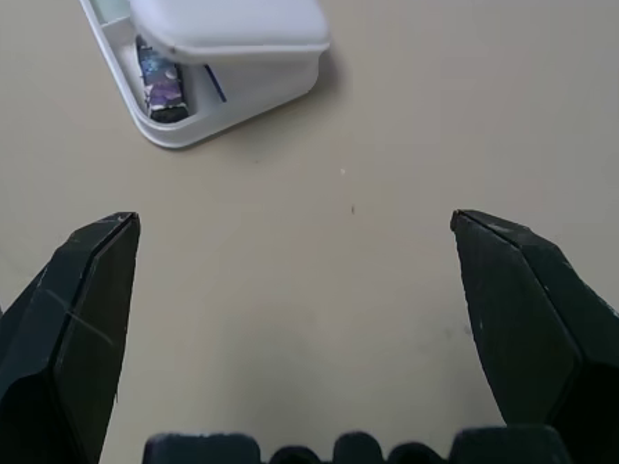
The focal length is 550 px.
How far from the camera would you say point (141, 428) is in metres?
0.192

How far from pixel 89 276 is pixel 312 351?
12.8cm

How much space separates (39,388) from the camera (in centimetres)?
7.2

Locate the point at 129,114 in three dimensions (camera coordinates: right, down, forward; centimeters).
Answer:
(-7.8, -5.1, 22.9)

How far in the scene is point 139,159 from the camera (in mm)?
223

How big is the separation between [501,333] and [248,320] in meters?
0.120

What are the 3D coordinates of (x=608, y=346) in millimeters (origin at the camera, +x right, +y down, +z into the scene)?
(42, 16, 82)

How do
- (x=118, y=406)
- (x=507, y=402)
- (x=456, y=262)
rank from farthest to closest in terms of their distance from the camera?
(x=456, y=262) > (x=118, y=406) > (x=507, y=402)

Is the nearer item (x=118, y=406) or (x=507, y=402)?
(x=507, y=402)

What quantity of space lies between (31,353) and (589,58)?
25.9 cm

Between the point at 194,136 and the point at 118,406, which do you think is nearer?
the point at 118,406

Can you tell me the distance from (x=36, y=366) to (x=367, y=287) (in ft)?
0.505

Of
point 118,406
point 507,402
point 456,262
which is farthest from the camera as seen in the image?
point 456,262

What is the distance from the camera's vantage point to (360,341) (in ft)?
0.681

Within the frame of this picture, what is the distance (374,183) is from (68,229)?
0.126 m

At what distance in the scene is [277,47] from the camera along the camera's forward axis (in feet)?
0.671

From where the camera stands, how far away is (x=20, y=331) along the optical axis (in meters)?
0.076

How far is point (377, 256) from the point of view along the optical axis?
0.218 m

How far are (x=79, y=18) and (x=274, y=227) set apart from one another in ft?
0.453

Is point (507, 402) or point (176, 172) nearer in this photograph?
point (507, 402)

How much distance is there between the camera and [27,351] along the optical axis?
7.4 cm

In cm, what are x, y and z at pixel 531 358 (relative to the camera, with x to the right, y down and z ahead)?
(3.5, 2.0, 9.3)

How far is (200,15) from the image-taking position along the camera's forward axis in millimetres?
187
